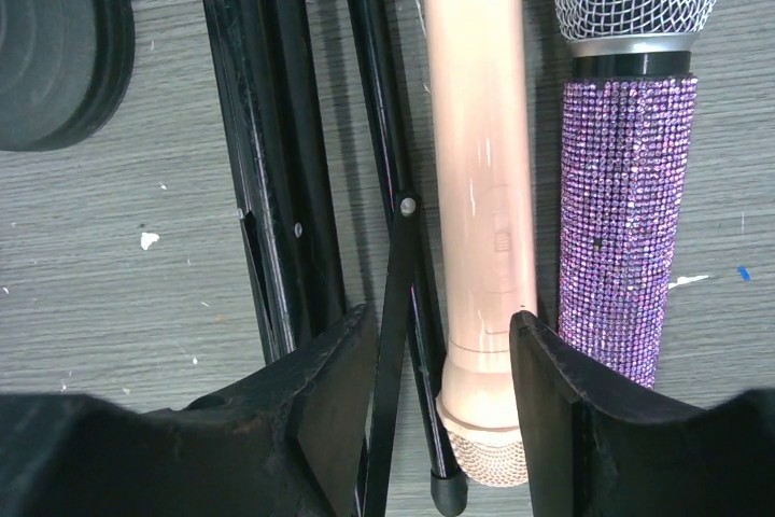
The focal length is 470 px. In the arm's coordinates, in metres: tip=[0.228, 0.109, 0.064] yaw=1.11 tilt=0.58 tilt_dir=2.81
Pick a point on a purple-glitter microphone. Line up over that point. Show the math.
Purple-glitter microphone: pixel (629, 91)
Where the gripper would land: (447, 295)
Offset right in the image ~ 0.054 m
Offset up in the image ~ 0.069 m
Image right, in the arm's axes = (cos(yaw), sin(yaw)) = (cos(1.11), sin(1.11)) = (0.445, 0.896)
Image up, in the arm's axes = (-sin(yaw), cos(yaw)) = (-0.896, 0.445)
Move = offset right * image right + offset up * image up = 0.054 * (0.445, 0.896) + 0.069 * (-0.896, 0.445) = (-0.038, 0.079) m
Target = tip + move = (0.228, 0.109) + (-0.038, 0.079) = (0.190, 0.188) m
Length of the move = sqrt((-0.038)**2 + 0.079**2) = 0.088 m
Lined up before the move (within 0.02 m)? 0.088 >= 0.02, so no
